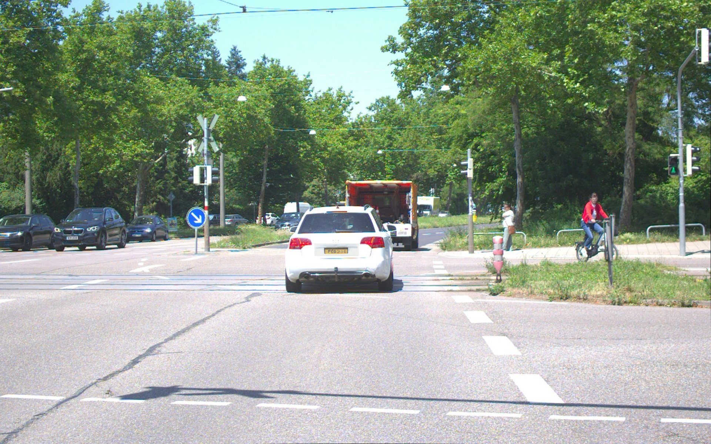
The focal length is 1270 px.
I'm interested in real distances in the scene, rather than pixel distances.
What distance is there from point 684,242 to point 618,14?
7.61m

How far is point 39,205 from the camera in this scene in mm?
76548

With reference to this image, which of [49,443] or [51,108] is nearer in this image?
[49,443]

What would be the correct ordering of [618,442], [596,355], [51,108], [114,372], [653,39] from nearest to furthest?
[618,442] < [114,372] < [596,355] < [653,39] < [51,108]

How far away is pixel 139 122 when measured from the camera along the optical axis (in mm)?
72742

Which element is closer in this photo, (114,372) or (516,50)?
(114,372)

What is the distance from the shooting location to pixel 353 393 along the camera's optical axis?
970 centimetres

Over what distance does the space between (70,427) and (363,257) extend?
11.4 meters

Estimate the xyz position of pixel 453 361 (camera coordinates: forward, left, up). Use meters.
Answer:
(11.44, -0.90, -1.29)

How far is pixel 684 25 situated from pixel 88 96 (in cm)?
3674

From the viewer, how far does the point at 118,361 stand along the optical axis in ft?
38.8

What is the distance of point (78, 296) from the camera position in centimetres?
2040

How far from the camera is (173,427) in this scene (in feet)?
28.0

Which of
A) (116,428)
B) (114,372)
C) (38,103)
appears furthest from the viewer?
(38,103)

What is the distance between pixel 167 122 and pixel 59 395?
230ft

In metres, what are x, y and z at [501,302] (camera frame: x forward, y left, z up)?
(17.78, -2.08, -1.19)

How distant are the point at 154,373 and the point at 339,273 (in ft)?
28.8

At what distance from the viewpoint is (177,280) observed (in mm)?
25040

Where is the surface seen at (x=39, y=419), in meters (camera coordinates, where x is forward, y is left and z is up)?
(8.76, 2.17, -1.39)

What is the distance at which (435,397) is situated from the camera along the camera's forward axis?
955 cm

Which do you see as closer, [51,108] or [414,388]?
[414,388]

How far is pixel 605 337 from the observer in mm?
13294

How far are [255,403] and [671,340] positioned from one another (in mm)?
5339
